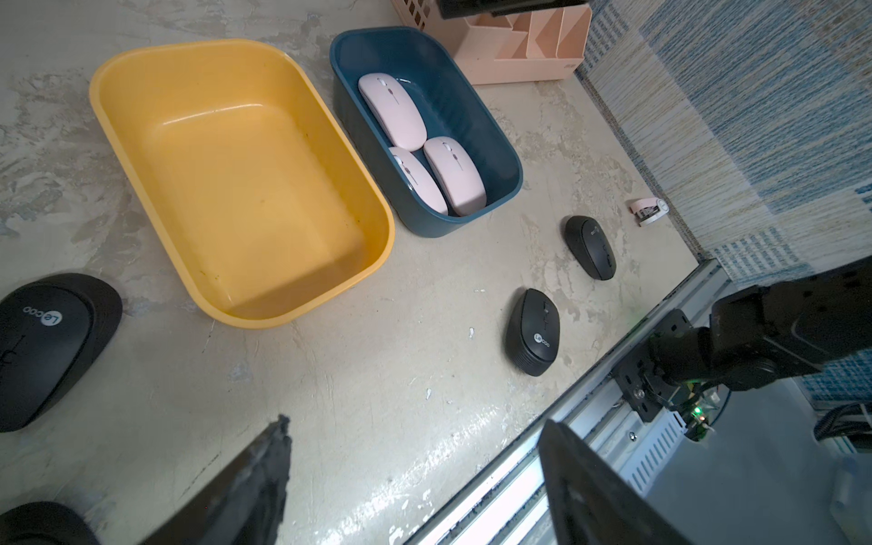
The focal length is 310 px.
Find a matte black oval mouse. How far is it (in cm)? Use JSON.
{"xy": [534, 322], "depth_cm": 34.4}
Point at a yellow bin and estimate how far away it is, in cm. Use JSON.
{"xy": [270, 216], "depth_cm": 29.5}
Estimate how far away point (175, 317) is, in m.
0.245
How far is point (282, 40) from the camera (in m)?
0.381
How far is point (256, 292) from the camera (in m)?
0.268
